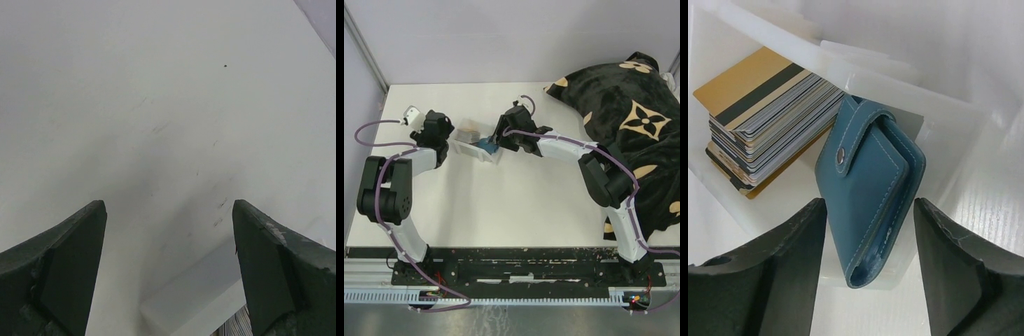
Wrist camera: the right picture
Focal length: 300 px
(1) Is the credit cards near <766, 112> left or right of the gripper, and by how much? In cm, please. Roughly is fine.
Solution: Something like 6 cm left.
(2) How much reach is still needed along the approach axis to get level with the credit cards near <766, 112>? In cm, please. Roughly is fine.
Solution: The credit cards near <766, 112> is 6 cm ahead.
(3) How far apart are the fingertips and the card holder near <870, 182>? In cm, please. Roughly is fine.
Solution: It's 1 cm.
